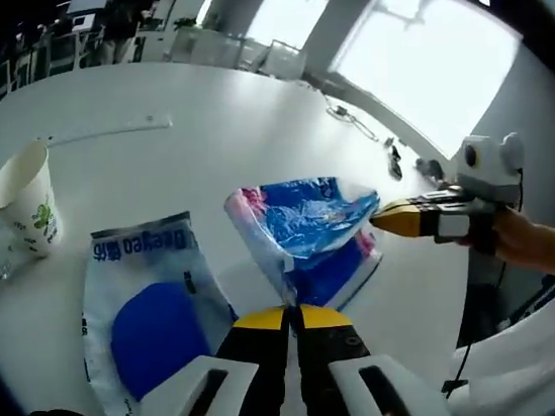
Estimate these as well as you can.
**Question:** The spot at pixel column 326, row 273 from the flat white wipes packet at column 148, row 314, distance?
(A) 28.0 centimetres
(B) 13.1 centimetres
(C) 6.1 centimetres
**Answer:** (B) 13.1 centimetres

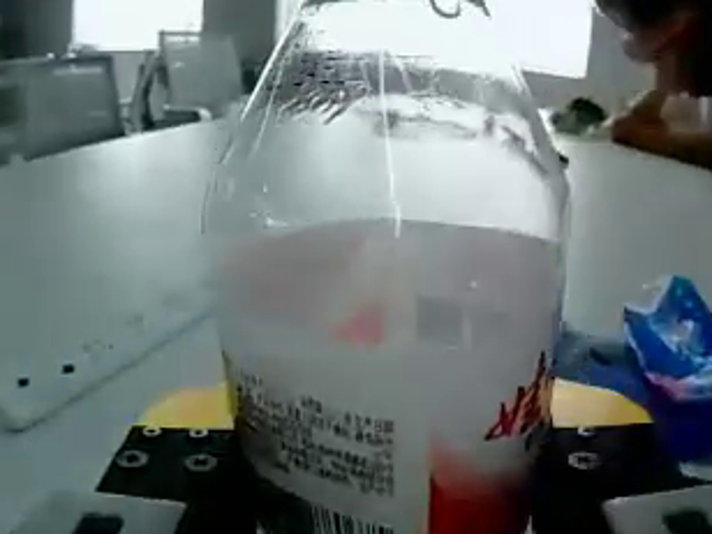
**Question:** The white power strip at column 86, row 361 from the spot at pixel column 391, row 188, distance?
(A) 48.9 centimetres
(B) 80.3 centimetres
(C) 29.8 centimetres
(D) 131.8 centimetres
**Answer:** (C) 29.8 centimetres

